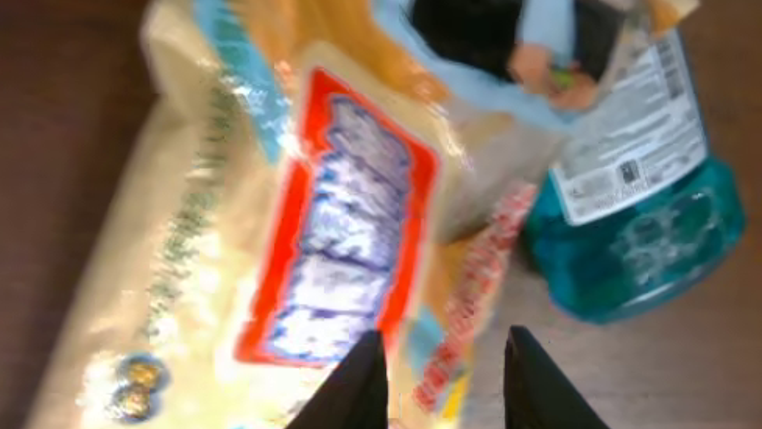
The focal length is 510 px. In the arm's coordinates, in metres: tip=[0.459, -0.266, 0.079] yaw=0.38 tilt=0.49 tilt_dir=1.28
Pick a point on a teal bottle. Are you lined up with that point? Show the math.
Teal bottle: pixel (633, 228)
Where the gripper would land: (400, 294)
Offset right in the picture ≈ 0.079 m
Offset up in the picture ≈ 0.012 m
Picture right, in the arm's axes = (cos(yaw), sin(yaw)) = (cos(0.38), sin(0.38)) = (0.929, 0.371)
Picture up, in the arm's axes = (-sin(yaw), cos(yaw)) = (-0.371, 0.929)
Move = offset right × picture right + offset up × picture up = 0.079 × (0.929, 0.371) + 0.012 × (-0.371, 0.929) = (0.069, 0.040) m
Target = tip + move = (0.459, -0.266) + (0.069, 0.040) = (0.528, -0.226) m
Distance to move = √(0.069² + 0.040²) = 0.080 m
Lined up (within 0.02 m)? 0.080 ≥ 0.02, so no
